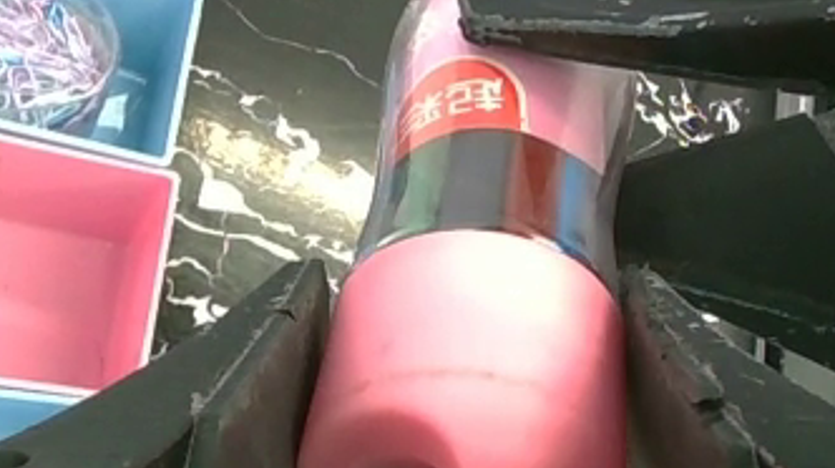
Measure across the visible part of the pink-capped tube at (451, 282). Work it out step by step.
True size ≈ 3.7 cm
Opposite edges: (346, 281), (613, 286)
Size in pixels = sqrt((613 - 346)^2 + (286 - 281)^2) = 267 px
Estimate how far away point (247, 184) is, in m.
0.403
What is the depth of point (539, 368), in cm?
11.7
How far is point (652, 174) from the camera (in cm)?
19.7
